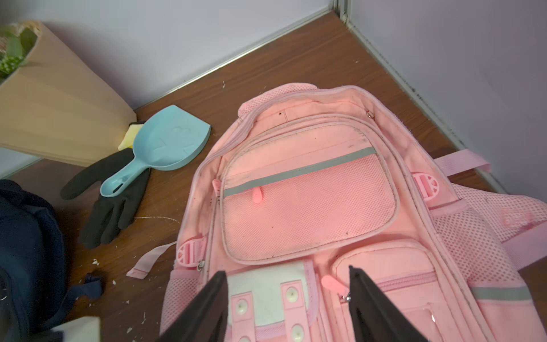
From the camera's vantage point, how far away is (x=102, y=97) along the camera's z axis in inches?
15.37

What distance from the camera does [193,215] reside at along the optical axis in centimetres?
28.8

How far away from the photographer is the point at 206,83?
495 millimetres

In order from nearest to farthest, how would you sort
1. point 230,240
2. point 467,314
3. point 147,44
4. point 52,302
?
1. point 467,314
2. point 230,240
3. point 52,302
4. point 147,44

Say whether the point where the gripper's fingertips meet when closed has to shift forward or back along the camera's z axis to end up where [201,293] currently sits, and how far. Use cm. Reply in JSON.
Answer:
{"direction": "back", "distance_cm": 2.0}

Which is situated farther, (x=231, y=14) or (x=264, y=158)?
(x=231, y=14)

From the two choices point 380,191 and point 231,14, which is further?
point 231,14

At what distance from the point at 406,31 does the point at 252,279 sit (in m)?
0.468

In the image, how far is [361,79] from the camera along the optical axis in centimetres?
38.7

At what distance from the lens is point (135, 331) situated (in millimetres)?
304

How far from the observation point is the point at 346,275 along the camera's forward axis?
214mm

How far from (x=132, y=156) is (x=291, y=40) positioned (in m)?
0.451

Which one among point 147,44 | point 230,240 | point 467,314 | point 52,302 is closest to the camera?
point 467,314

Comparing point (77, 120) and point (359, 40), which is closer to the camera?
point (77, 120)

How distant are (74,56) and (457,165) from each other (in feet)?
2.173

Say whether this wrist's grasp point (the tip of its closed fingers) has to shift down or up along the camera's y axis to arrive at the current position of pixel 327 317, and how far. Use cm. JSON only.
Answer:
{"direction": "down", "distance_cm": 9.7}

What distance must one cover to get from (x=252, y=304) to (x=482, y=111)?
414 millimetres

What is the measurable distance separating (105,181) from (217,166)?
0.789 feet

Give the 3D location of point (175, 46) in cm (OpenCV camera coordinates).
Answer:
(-23.1, -27.2, 44.9)

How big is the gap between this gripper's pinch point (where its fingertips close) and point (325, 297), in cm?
15.4

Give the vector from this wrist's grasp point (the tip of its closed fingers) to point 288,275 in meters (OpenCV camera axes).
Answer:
(0.016, 0.065, 0.132)

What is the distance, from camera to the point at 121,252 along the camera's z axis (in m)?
0.359

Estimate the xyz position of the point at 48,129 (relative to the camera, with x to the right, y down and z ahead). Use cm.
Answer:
(-39.2, -6.6, 33.2)

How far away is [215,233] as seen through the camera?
0.279 meters

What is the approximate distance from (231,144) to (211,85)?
264mm

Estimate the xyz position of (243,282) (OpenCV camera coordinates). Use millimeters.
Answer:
(-37, 128, 235)

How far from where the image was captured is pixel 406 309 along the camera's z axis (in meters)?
0.186
